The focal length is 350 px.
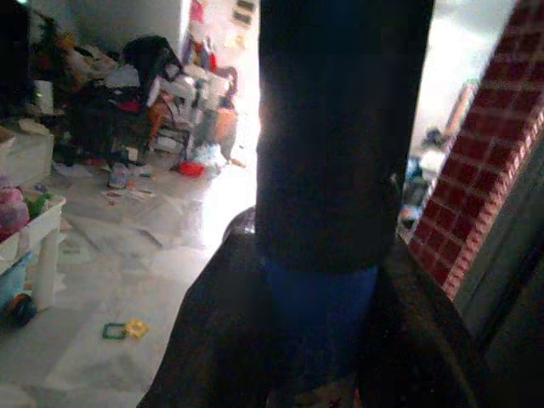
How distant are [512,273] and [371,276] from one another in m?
0.705

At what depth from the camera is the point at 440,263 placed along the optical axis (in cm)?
69.8

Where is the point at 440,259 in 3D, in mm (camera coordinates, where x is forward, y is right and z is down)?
(700, 341, 121)

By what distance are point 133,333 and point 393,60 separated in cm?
130.9

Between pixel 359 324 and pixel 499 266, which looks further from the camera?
pixel 499 266

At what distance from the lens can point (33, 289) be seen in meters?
1.120

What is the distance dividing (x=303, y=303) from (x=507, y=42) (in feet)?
2.705

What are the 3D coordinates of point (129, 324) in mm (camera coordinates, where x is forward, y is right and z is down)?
(1212, -497, 435)

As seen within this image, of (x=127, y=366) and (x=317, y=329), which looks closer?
(x=317, y=329)

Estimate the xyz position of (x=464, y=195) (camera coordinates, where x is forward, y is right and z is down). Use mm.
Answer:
(688, 382, -9)

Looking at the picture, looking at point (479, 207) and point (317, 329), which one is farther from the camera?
point (479, 207)

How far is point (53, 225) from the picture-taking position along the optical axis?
3.465 feet

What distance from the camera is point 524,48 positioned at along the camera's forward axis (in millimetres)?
634

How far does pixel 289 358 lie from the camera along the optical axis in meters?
0.064

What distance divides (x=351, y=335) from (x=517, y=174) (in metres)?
0.676

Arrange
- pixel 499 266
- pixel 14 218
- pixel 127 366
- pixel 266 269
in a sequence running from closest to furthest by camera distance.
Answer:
pixel 266 269 → pixel 499 266 → pixel 14 218 → pixel 127 366

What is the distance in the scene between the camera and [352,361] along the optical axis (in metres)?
0.069

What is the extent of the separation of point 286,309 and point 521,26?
825mm

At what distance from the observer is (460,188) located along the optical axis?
0.704 metres

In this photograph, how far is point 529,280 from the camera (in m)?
0.620

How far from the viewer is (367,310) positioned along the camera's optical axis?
66 millimetres

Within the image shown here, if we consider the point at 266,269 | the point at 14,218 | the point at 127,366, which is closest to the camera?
the point at 266,269
